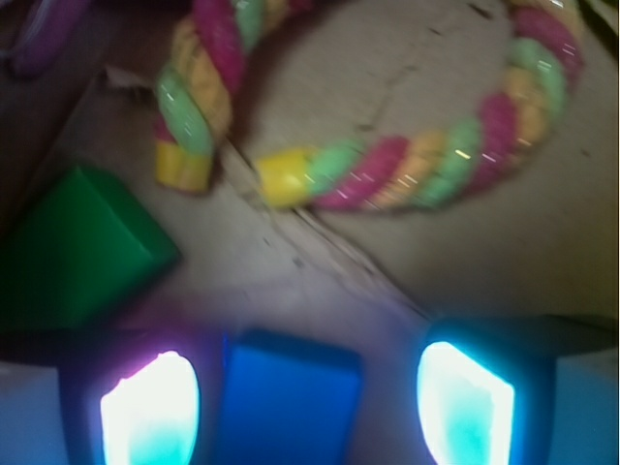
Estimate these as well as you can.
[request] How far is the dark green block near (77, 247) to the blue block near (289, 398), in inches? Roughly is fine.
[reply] Close to 3 in.
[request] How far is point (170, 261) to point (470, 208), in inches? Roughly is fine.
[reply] Close to 4 in.
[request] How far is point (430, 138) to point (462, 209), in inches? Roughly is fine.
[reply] Close to 1 in.
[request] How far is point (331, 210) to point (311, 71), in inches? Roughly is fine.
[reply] Close to 2 in.
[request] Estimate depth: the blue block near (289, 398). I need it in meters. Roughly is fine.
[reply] Approximately 0.08 m.
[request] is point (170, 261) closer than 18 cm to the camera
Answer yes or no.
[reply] Yes
